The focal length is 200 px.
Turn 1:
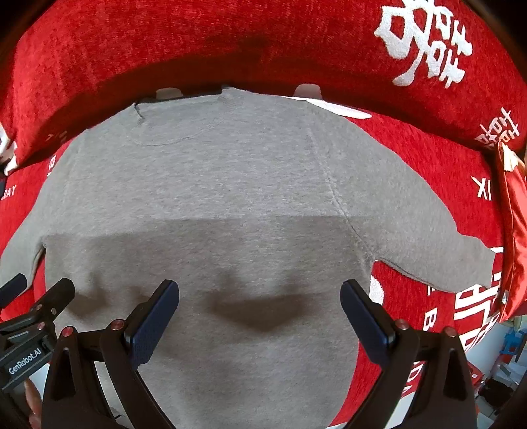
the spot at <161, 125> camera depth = 22.7 cm
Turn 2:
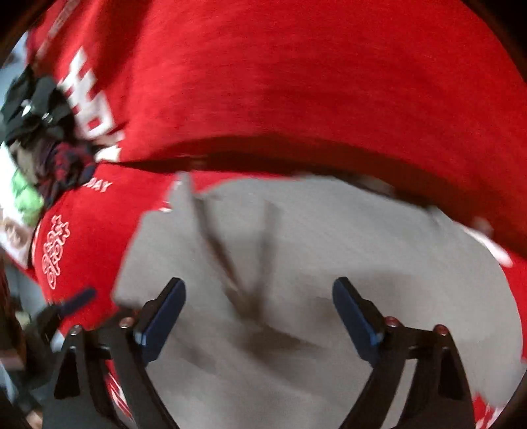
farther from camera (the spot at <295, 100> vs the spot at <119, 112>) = The spot at <119, 112>
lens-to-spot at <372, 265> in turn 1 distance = 19.3 cm
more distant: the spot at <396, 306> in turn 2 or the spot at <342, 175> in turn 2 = The spot at <342, 175> in turn 2
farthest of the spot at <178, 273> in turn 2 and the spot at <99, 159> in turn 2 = The spot at <99, 159> in turn 2
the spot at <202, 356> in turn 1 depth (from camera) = 16.6 cm
